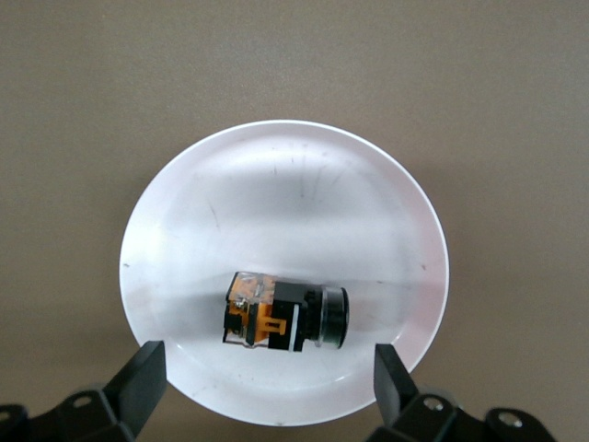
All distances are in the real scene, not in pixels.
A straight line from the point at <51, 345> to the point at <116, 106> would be 0.160 m long.
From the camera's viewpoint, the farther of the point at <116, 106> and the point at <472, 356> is the point at <472, 356>.
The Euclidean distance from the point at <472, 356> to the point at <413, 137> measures 0.149 m.
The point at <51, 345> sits 0.230 m from the camera.
